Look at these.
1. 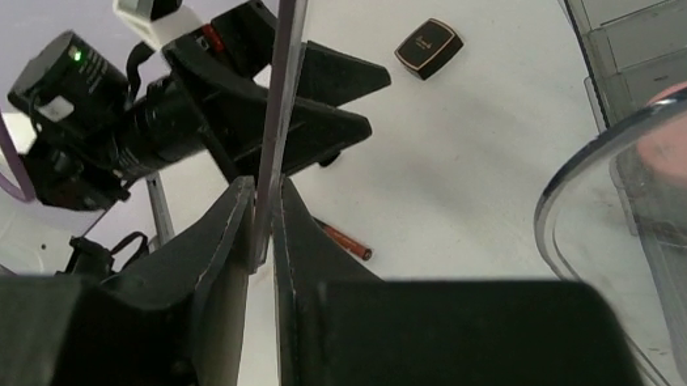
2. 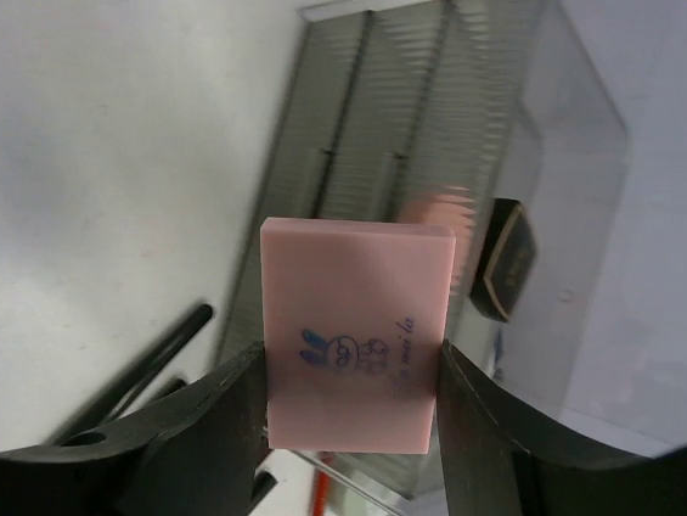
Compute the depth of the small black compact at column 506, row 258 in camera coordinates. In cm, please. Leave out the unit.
31.0

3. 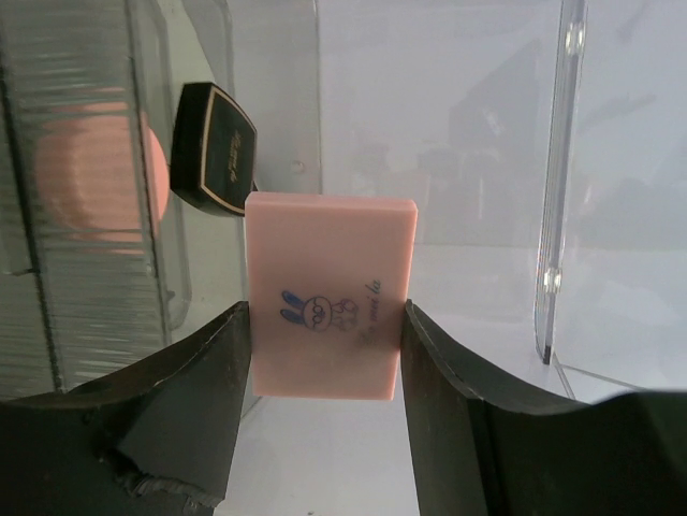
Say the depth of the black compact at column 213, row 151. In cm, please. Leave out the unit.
23.5

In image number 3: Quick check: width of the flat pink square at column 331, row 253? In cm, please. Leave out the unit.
5.0

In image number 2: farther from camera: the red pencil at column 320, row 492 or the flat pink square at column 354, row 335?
red pencil

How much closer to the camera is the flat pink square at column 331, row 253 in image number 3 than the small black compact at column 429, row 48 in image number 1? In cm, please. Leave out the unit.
46.5

